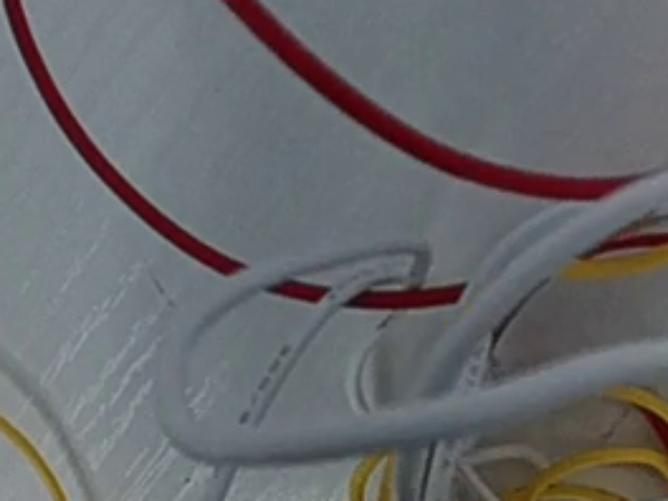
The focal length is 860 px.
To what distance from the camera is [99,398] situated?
12.4cm

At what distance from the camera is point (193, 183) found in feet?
0.369

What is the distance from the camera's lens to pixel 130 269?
0.385 ft

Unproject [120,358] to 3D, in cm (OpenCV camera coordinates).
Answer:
(-3.1, 1.6, 12.1)

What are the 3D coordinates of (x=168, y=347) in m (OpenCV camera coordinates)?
(-0.023, 0.014, 0.119)

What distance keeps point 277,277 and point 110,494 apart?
4.6 centimetres

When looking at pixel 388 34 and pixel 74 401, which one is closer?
pixel 388 34

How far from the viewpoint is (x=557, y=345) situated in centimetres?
10.4

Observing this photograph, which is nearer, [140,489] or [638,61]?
[638,61]

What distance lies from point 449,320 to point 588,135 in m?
0.029

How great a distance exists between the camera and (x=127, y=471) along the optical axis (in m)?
0.126

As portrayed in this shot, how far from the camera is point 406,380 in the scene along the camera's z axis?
11.2 cm

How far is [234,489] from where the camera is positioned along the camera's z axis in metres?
0.123

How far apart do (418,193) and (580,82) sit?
2.4cm

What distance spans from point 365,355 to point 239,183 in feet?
0.091

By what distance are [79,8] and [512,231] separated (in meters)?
0.064

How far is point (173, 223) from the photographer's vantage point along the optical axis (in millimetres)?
114

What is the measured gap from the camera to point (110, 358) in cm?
12.2

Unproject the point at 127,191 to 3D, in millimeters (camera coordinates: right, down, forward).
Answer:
(-28, -8, 115)
